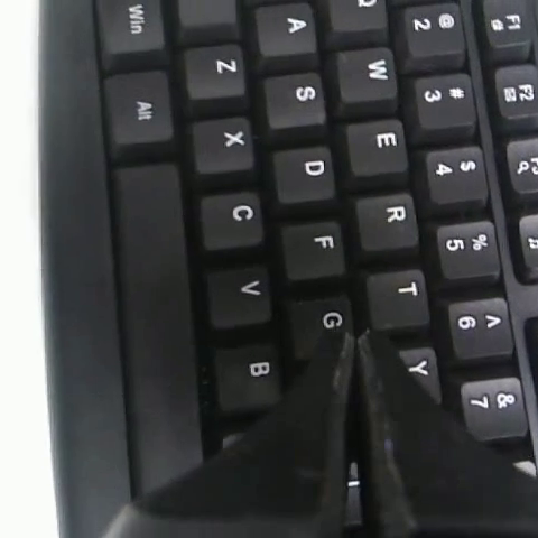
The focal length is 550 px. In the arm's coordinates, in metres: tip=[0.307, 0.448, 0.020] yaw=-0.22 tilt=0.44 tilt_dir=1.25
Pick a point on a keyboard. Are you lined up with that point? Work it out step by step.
Keyboard: at (316, 168)
Going straight down, the gripper lands at: (351, 391)
Gap right in the picture ~ -0.009 m
Gap up in the picture ~ 0.054 m
Picture right, in the arm's axes = (cos(yaw), sin(yaw)) = (cos(-0.22), sin(-0.22)) = (0.976, -0.218)
Picture up, in the arm's axes = (-sin(yaw), cos(yaw)) = (0.218, 0.976)
Move = gap right * picture right + gap up * picture up = -0.009 * (0.976, -0.218) + 0.054 * (0.218, 0.976) = (0.003, 0.055) m
New position = tip + move = (0.307, 0.448) + (0.003, 0.055) = (0.310, 0.503) m
Length of the move = sqrt(0.003**2 + 0.055**2) = 0.055 m
Lined up (within 0.02 m)? 0.055 >= 0.02, so no
